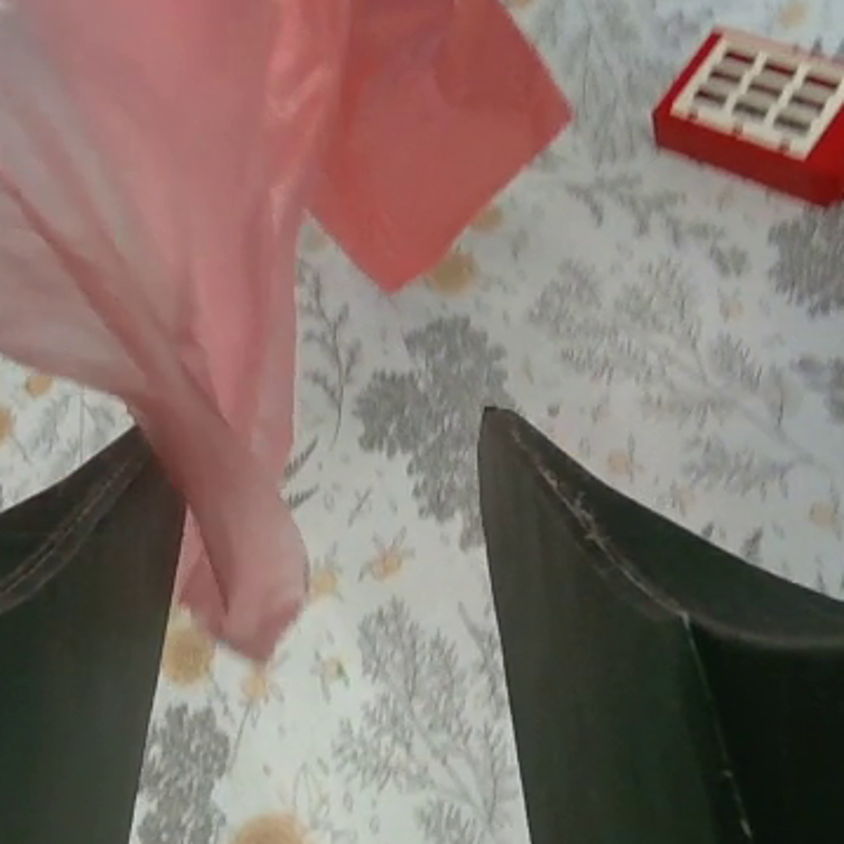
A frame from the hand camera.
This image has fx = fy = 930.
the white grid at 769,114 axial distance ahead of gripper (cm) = 29.2
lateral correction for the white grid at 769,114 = right
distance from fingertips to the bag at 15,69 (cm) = 7.6
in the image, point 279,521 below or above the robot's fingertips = below
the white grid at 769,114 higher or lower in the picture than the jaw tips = higher
